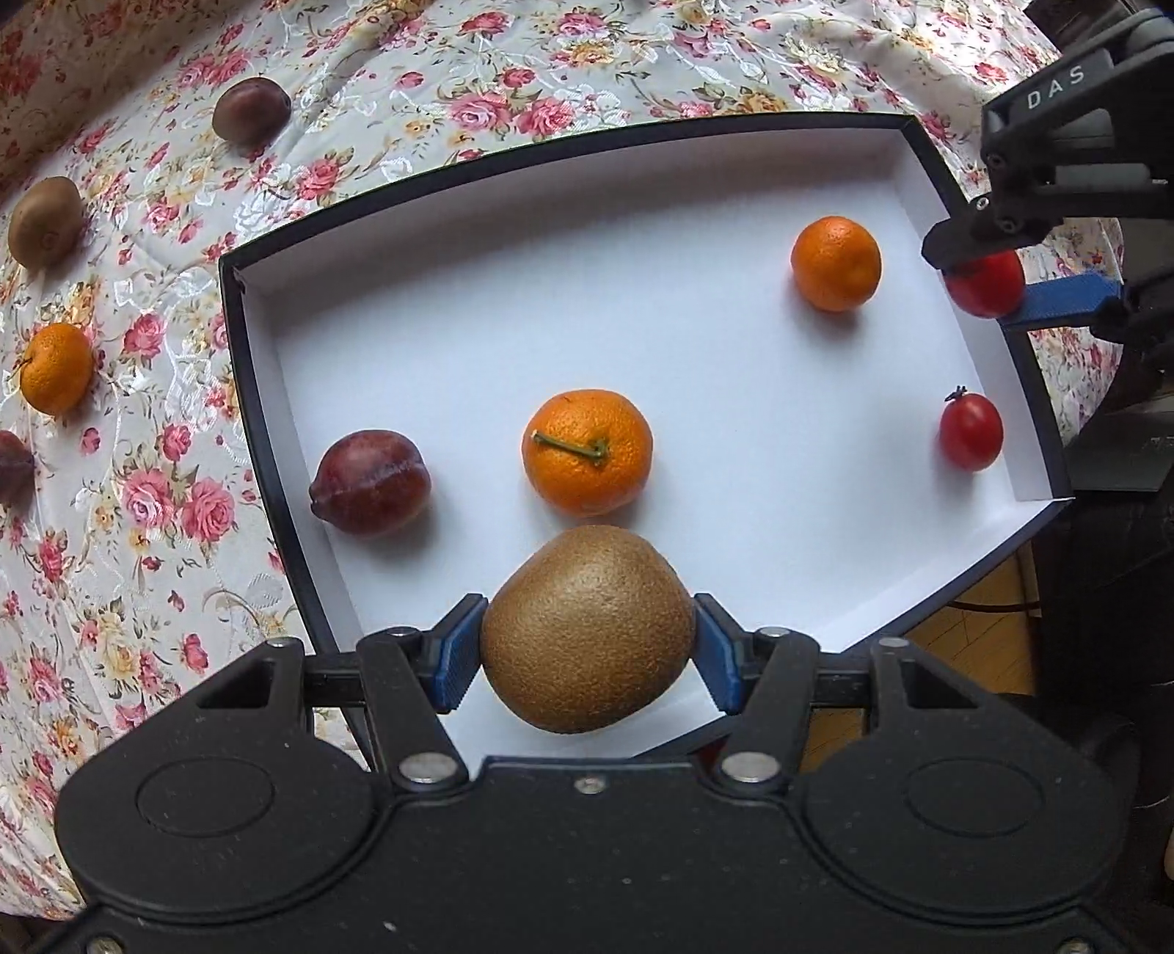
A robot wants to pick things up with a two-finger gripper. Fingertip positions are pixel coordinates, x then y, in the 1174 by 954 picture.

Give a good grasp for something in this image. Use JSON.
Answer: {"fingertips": [[514, 398], [655, 516]]}

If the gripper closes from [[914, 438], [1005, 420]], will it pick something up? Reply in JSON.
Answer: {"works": false, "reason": "blocked"}

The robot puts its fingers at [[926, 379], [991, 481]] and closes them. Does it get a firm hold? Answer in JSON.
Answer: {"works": true}

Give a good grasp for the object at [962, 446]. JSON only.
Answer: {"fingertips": [[944, 370], [973, 495]]}

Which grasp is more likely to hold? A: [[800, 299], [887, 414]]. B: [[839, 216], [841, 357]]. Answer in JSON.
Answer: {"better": "B", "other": "finger_hits_object"}

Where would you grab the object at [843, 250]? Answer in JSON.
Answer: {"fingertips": [[778, 222], [869, 329]]}

